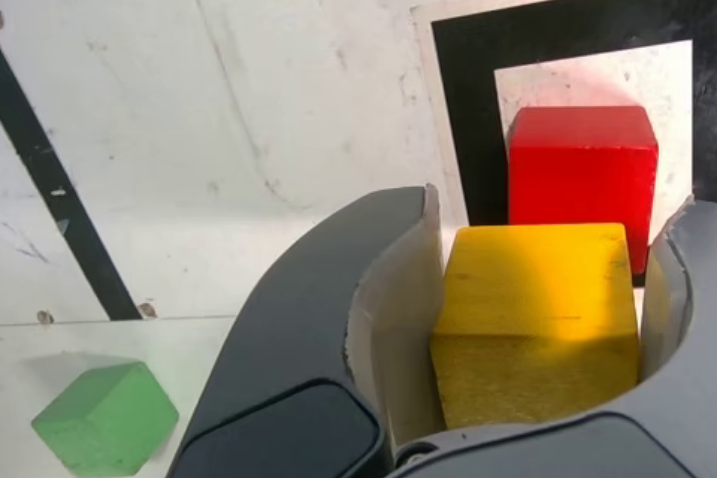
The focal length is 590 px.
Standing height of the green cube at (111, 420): 40 millimetres
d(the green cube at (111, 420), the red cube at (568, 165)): 246 millimetres
